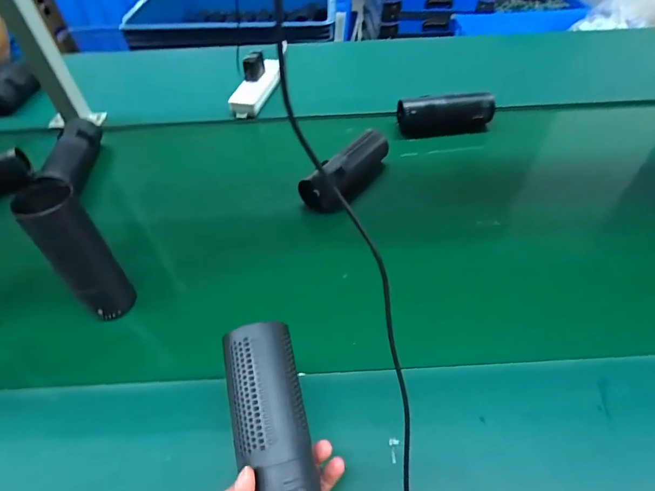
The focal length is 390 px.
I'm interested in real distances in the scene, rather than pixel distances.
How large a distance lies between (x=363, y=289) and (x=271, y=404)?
1.910 feet

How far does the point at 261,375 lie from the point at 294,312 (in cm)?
58.6

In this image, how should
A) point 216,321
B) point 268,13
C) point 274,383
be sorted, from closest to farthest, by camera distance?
point 274,383 < point 216,321 < point 268,13

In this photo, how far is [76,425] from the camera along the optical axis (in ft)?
1.33

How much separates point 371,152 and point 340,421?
39.8 centimetres

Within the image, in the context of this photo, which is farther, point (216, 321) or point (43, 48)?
point (216, 321)

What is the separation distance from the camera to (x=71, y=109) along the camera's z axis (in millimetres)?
714

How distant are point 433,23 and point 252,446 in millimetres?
1817

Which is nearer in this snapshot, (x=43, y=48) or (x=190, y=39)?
(x=43, y=48)

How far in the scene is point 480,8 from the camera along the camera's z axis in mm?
1648

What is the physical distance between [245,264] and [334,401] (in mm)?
531

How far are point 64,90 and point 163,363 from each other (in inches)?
20.38

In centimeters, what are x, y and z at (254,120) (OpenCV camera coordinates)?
(-14.3, -24.4, 76.4)

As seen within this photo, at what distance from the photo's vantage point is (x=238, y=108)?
746 mm

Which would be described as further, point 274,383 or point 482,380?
point 482,380

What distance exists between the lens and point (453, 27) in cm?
163.2

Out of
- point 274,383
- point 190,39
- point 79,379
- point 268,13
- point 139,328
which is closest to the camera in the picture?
point 274,383

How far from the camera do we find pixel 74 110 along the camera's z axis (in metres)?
0.72

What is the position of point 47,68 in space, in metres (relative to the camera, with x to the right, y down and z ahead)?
(-0.471, -0.298, 0.657)

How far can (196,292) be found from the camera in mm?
821

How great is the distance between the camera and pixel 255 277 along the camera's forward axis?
0.87m

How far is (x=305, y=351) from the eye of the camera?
84.7cm

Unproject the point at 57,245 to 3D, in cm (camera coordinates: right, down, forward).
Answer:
(-27.2, 0.0, 39.3)
